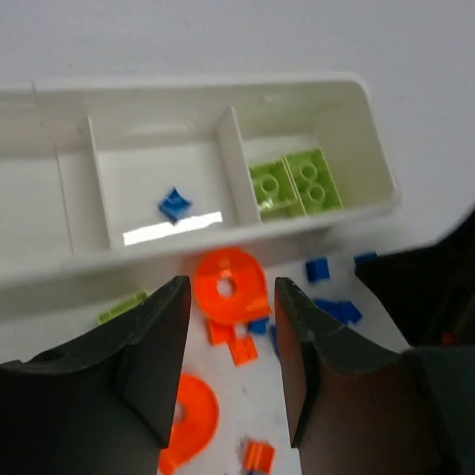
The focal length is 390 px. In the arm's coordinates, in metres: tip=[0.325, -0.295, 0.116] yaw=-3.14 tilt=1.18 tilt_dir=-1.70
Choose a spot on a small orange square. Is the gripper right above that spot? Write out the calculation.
Small orange square: pixel (242, 348)
Going straight down, the gripper lands at: (197, 308)
Gap right in the image ~ 0.034 m
Gap up in the image ~ -0.024 m
Image right, in the arm's axes = (cos(yaw), sin(yaw)) = (cos(-3.14), sin(-3.14)) = (-1.000, -0.002)
Image up, in the arm's axes = (-sin(yaw), cos(yaw)) = (0.002, -1.000)
Move = gap right * image right + gap up * image up = 0.034 * (-1.000, -0.002) + (-0.024) * (0.002, -1.000) = (-0.034, 0.024) m
Goal = tip + move = (0.325, -0.295) + (-0.034, 0.024) = (0.291, -0.271) m
Length of the move = sqrt((-0.034)**2 + 0.024**2) = 0.042 m
Lined up (within 0.02 m)? 0.042 >= 0.02, so no
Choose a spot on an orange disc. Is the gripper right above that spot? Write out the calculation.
Orange disc: pixel (232, 264)
Going straight down, the gripper lands at: (197, 308)
Gap right in the image ~ 0.022 m
Gap up in the image ~ 0.029 m
Image right, in the arm's axes = (cos(yaw), sin(yaw)) = (cos(-3.14), sin(-3.14)) = (-1.000, -0.002)
Image up, in the arm's axes = (-sin(yaw), cos(yaw)) = (0.002, -1.000)
Move = gap right * image right + gap up * image up = 0.022 * (-1.000, -0.002) + 0.029 * (0.002, -1.000) = (-0.022, -0.029) m
Goal = tip + move = (0.325, -0.295) + (-0.022, -0.029) = (0.303, -0.324) m
Length of the move = sqrt((-0.022)**2 + (-0.029)**2) = 0.036 m
Lined up (within 0.02 m)? 0.036 >= 0.02, so no
